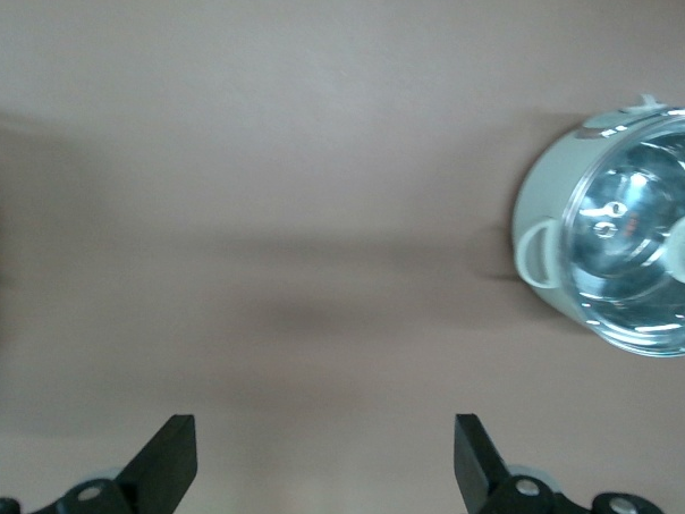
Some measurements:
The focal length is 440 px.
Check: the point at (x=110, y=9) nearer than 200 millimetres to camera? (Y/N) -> N.
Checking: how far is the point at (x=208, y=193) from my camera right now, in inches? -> 21.0 inches.
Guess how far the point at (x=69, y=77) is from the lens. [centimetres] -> 50.0 centimetres.
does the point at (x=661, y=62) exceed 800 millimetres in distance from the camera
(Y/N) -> N.
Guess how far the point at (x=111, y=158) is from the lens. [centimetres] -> 52.2 centimetres.
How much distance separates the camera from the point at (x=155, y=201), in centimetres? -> 53.5 centimetres.
